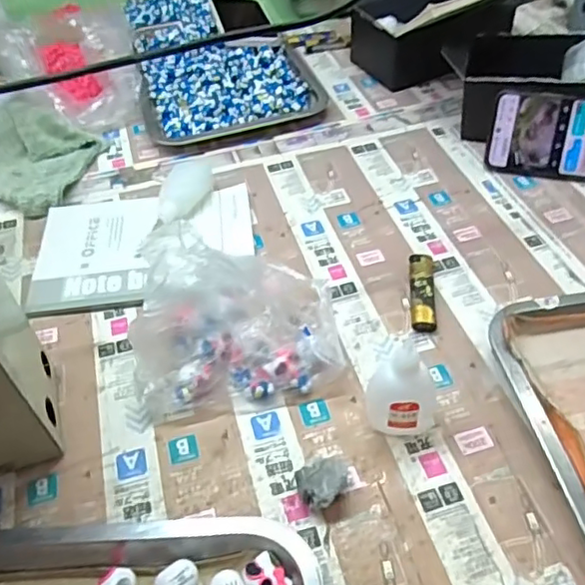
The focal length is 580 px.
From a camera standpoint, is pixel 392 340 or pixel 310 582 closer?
pixel 310 582

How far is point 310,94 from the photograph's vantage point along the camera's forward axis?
683 millimetres

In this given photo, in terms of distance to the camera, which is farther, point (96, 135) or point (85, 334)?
point (96, 135)

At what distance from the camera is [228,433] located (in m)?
0.410

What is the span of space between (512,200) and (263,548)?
39.9 cm

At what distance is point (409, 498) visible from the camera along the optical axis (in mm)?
374

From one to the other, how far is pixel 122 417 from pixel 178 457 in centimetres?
5.5

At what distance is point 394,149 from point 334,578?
1.444 ft

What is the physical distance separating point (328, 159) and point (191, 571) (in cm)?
43.1

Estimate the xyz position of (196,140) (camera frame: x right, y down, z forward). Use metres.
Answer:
(-0.106, -0.168, 0.646)

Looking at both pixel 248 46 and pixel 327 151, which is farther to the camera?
pixel 248 46

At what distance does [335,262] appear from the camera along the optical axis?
522 millimetres

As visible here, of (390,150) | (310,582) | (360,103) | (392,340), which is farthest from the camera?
(360,103)

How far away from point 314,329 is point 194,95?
40.7 cm

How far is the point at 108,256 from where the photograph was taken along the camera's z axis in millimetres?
529

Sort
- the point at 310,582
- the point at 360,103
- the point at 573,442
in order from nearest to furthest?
1. the point at 310,582
2. the point at 573,442
3. the point at 360,103

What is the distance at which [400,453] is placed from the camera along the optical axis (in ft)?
1.294

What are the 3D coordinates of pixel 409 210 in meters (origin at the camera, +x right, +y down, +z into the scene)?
(0.113, -0.079, 0.563)

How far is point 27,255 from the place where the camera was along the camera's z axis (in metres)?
0.549

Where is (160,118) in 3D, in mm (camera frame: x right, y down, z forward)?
(-153, -202, 678)

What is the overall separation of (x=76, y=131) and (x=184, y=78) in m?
0.156

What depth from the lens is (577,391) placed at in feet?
1.372

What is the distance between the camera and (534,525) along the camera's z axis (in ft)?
1.180
